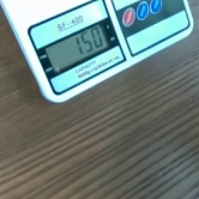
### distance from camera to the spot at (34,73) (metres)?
Approx. 0.288 m.

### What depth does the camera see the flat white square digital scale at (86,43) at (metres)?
Approx. 0.302 m.

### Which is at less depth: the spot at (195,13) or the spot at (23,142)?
The spot at (23,142).

